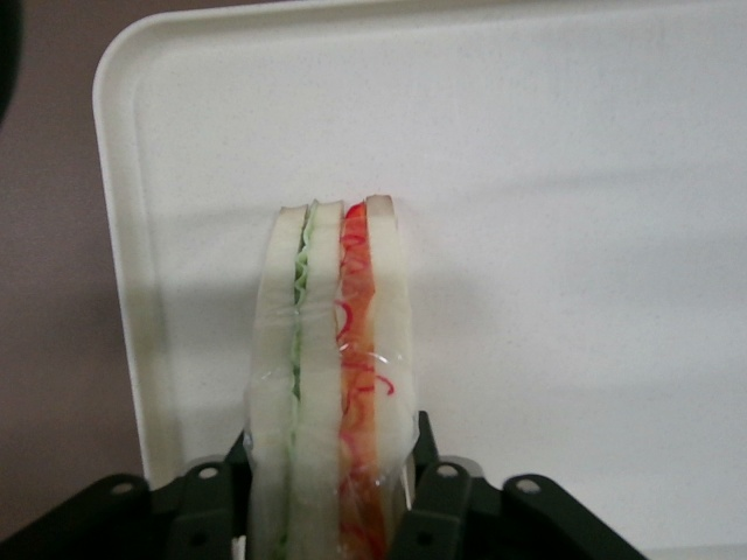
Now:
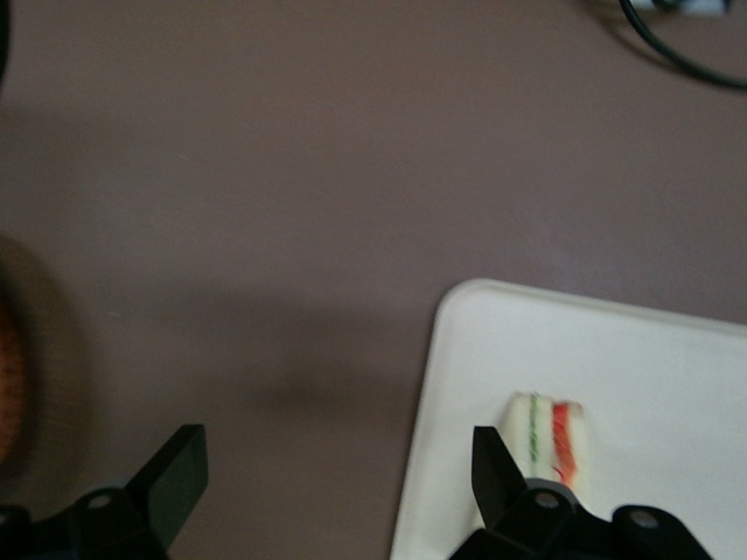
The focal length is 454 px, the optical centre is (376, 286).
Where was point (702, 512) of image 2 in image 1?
[625, 317]
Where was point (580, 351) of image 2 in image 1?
[367, 105]
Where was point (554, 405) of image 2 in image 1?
[347, 209]
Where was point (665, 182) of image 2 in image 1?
out of view
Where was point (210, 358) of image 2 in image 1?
out of view
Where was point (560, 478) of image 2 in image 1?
[348, 318]
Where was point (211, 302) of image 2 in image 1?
out of view
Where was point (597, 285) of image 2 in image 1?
out of view
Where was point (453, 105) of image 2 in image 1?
out of view
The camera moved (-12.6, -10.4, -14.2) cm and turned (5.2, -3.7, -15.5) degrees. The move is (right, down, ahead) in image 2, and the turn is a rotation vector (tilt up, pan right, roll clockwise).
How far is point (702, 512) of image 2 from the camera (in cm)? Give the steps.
Same point in image 1: (625, 317)
Lens distortion: small
With the camera's turn undone = (625, 317) rotated by (-5.2, 3.7, 15.5) degrees = (645, 434)
Disparity in y = 434 - 512 = -78 px
Pixels from centre = 434 - 286 = 148 px
Depth = (focal length · move down - pixels from centre · move ahead) / disparity = (454 · (-10.4) - 148 · (-14.2)) / (-78) = (-4721.6 - (-2101.6)) / (-78) = -2620 / (-78) = 33.6 cm
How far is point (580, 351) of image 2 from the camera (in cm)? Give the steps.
Same point in image 1: (367, 105)
Lens distortion: small
With the camera's turn undone = (367, 105) rotated by (-5.2, 3.7, 15.5) degrees = (438, 158)
Disparity in y = 158 - 351 = -193 px
Pixels from centre = 158 - 286 = -128 px
Depth = (focal length · move down - pixels from centre · move ahead) / disparity = (454 · (-10.4) - (-128) · (-14.2)) / (-193) = (-4721.6 - 1817.6) / (-193) = -6539.2 / (-193) = 33.9 cm
